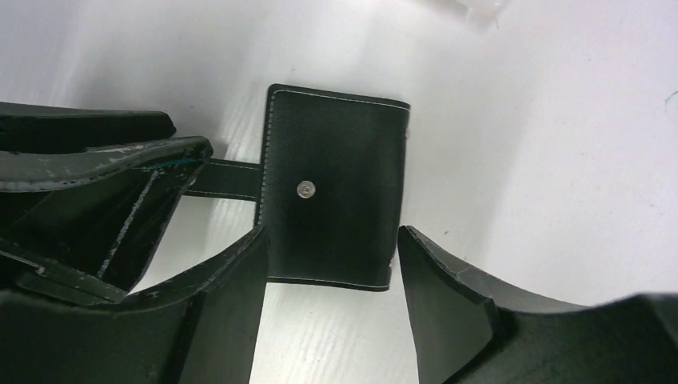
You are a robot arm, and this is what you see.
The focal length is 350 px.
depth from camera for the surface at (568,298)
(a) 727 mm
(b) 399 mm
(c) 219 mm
c
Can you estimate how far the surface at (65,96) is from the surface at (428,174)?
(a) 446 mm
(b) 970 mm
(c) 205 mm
c
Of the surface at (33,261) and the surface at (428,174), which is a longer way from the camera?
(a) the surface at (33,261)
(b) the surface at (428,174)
b
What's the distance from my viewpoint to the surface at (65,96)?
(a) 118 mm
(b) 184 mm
b
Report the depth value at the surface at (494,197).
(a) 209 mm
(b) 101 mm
a
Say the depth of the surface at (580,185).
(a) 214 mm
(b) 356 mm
a
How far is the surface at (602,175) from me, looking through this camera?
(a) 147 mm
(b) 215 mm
b
